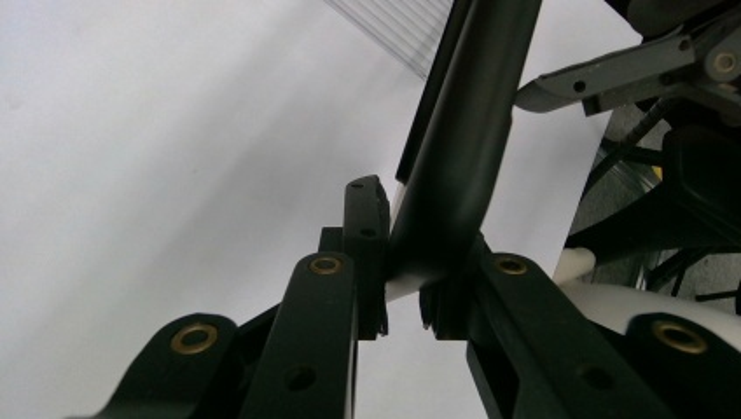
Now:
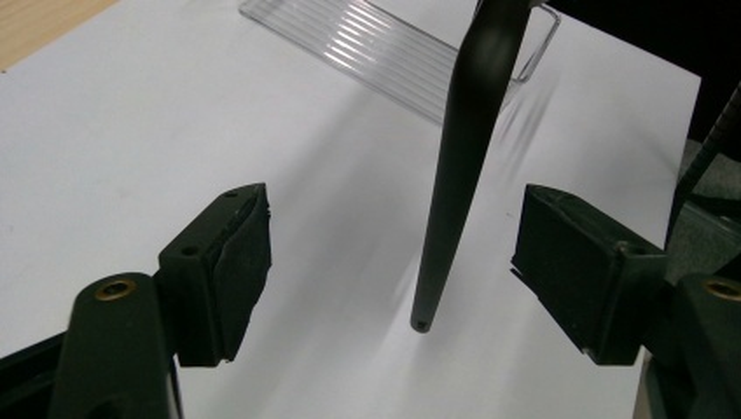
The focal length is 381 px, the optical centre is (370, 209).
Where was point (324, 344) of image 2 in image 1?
[264, 284]
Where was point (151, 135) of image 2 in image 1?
[42, 24]
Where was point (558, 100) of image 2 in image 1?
hidden
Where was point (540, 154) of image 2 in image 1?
hidden
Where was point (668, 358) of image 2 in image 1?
on the gripper
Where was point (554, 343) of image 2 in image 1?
hidden
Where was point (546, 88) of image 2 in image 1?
hidden
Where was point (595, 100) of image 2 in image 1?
[549, 48]
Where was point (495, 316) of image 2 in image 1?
hidden
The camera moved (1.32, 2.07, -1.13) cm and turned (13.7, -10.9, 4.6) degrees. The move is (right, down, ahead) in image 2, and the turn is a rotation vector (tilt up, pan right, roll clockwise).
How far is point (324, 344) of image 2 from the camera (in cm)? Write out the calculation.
Match in image 1: (264, 284)
Lens distortion: small
Corrected for the turn = (264, 284) rotated by (-13.7, 10.9, -4.6) degrees = (344, 387)
Disparity in y = 387 - 344 = 43 px
Pixels from centre = 387 - 209 = 178 px
Depth = (focal length * move down - pixels from centre * move ahead) / disparity = (381 * 2.07 - 178 * (-1.13)) / 43 = (788.67 - (-201.14)) / 43 = 989.81 / 43 = 23.0 cm
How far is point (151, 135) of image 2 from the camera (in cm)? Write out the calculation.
Match in image 1: (42, 24)
Lens distortion: small
Corrected for the turn = (42, 24) rotated by (-13.7, 10.9, -4.6) degrees = (160, 161)
Disparity in y = 161 - 135 = 26 px
Pixels from centre = 161 - 209 = -48 px
Depth = (focal length * move down - pixels from centre * move ahead) / disparity = (381 * 2.07 - (-48) * (-1.13)) / 26 = (788.67 - 54.24) / 26 = 734.43 / 26 = 28.2 cm
